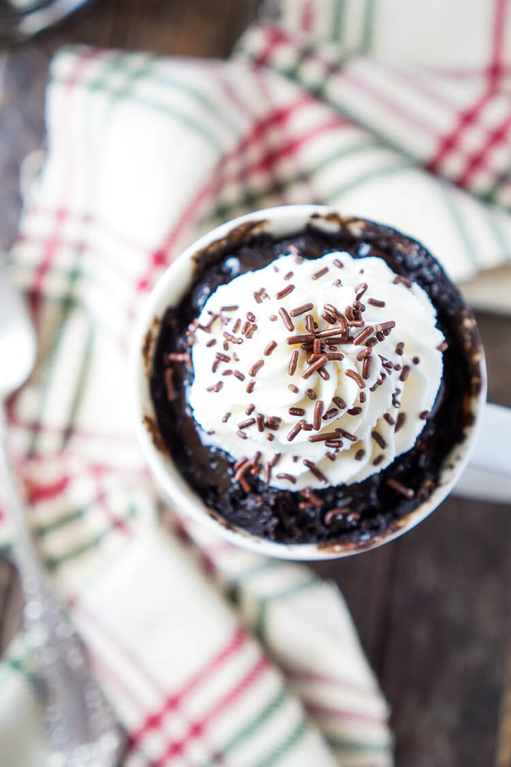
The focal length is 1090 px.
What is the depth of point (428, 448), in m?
0.27
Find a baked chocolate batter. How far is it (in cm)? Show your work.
Pixel: (352, 498)
Edge pixels: (258, 534), (385, 226)
Size in the image = √((385 − 258)² + (534 − 226)²) = 333 px
True size ≈ 8.1 cm
Depth = focal length × true size ÷ size in the image = 1090 × 8.1 ÷ 333 = 26.5 cm
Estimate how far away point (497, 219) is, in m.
0.33
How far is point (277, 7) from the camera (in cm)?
34.2
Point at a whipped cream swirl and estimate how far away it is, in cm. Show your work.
Pixel: (315, 369)
Edge pixels: (193, 411), (439, 331)
Size in the image = √((439 − 193)² + (411 − 331)²) = 259 px
True size ≈ 5.8 cm
Depth = focal length × true size ÷ size in the image = 1090 × 5.8 ÷ 259 = 24.4 cm
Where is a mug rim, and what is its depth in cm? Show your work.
Pixel: (169, 468)
Edge pixels: (157, 281), (381, 545)
Size in the image = √((381 − 157)² + (545 − 281)²) = 346 px
True size ≈ 8.4 cm
Depth = focal length × true size ÷ size in the image = 1090 × 8.4 ÷ 346 = 26.5 cm
